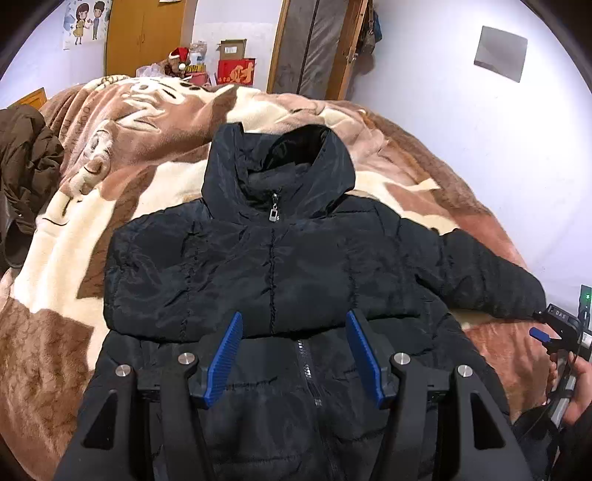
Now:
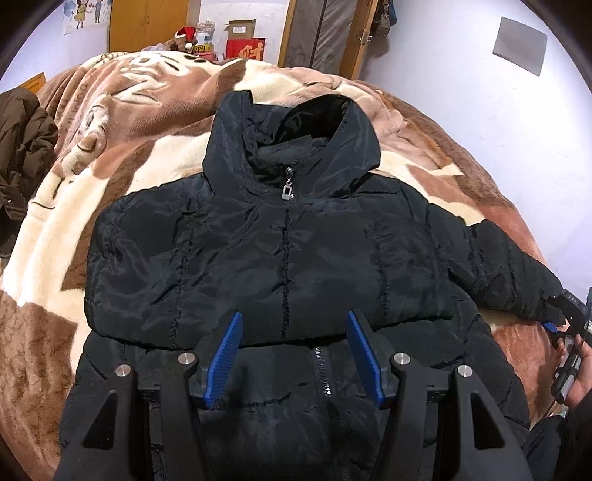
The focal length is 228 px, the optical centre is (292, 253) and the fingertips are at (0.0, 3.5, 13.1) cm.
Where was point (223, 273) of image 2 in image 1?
[222, 281]
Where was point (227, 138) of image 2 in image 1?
[222, 168]
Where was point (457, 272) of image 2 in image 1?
[424, 276]
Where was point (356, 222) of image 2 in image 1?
[331, 238]
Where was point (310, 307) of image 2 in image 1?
[293, 306]
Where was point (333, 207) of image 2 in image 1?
[312, 226]
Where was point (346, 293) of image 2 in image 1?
[321, 295]
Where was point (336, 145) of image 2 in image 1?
[315, 171]
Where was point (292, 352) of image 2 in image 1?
[279, 343]
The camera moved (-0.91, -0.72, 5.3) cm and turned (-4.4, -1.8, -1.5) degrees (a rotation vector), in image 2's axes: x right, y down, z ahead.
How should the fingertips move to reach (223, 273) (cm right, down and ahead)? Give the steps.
In image 1: (222, 281)
Lens distortion: too large to triangulate
Depth ≈ 18.7 cm
Right of the camera ≈ -5.9 cm
Down from the camera ≈ 1.7 cm
Offset = (right, down, depth) − fingertips = (-5.9, 1.7, 18.7) − (0.0, 3.5, 13.1) = (-5.9, -1.8, 5.6) cm
Between the fingers? no
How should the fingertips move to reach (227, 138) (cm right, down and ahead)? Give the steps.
In image 1: (222, 168)
Lens distortion: too large to triangulate
Depth ≈ 28.5 cm
Right of the camera ≈ -9.2 cm
Down from the camera ≈ -16.4 cm
Offset = (right, down, depth) − fingertips = (-9.2, -16.4, 28.5) − (0.0, 3.5, 13.1) = (-9.2, -19.9, 15.4) cm
Between the fingers? no
